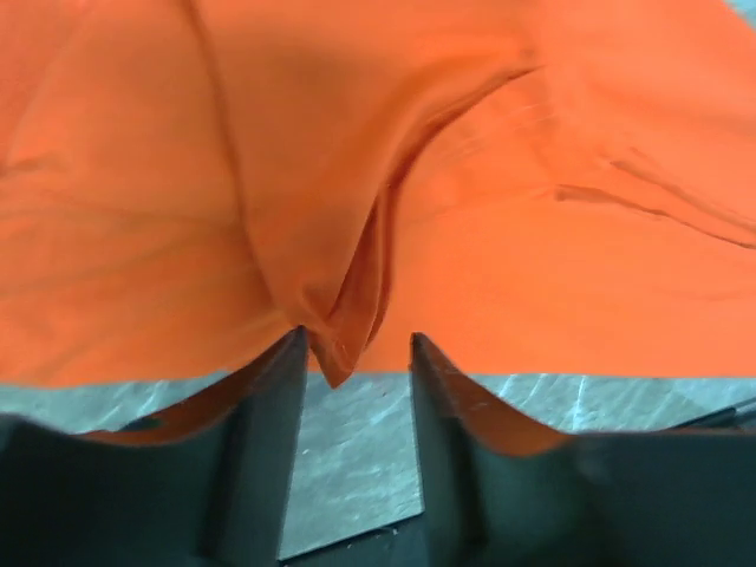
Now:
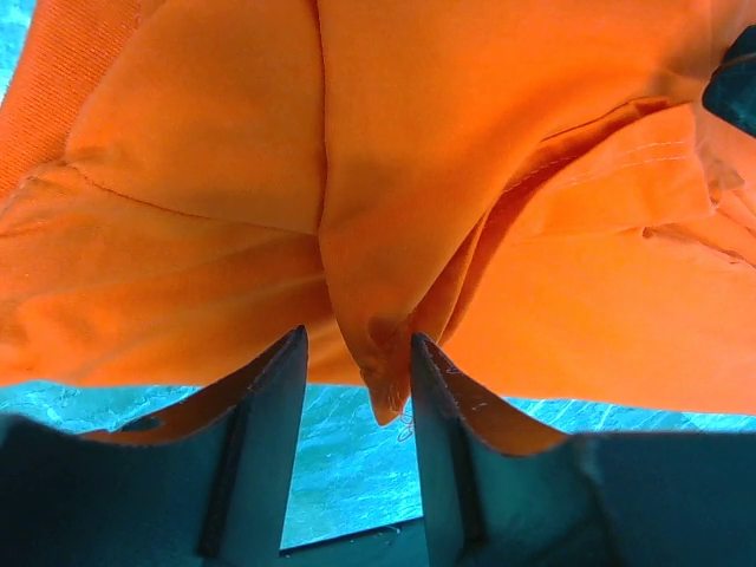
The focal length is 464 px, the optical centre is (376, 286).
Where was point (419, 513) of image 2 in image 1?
[413, 511]
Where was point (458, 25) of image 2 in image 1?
[328, 25]
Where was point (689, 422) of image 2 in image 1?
[672, 391]
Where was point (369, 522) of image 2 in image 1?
[362, 524]
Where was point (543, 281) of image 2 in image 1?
[476, 253]
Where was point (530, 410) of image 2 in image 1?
[502, 389]
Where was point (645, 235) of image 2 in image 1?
[558, 199]
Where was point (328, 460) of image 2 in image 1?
[306, 456]
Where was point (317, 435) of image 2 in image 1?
hidden
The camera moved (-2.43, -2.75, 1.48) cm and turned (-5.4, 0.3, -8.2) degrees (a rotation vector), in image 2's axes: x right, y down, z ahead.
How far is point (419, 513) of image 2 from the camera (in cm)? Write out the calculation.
Match in image 1: (413, 511)
Lens distortion: small
With the camera's turn undone = (413, 511) rotated by (5.4, -0.3, 8.2) degrees = (381, 462)
Parallax in y = 462 - 513 = -51 px
Pixels from centre = 462 - 286 = 176 px
Depth = (focal length · move down - pixels from centre · move ahead) / parallax = (464 · (-2.75) - 176 · 1.48) / (-51) = (-1276 - 260.48) / (-51) = -1536.48 / (-51) = 30.1 cm
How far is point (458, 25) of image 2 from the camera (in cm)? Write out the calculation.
Match in image 1: (328, 25)
Lens distortion: small
With the camera's turn undone = (328, 25) rotated by (5.4, -0.3, 8.2) degrees = (366, -41)
Parallax in x = 366 - 458 = -92 px
Pixels from centre = 366 - 376 = -10 px
Depth = (focal length · move right - pixels from centre · move ahead) / parallax = (464 · (-2.43) - (-10) · 1.48) / (-92) = (-1127.52 - (-14.8)) / (-92) = -1112.72 / (-92) = 12.1 cm
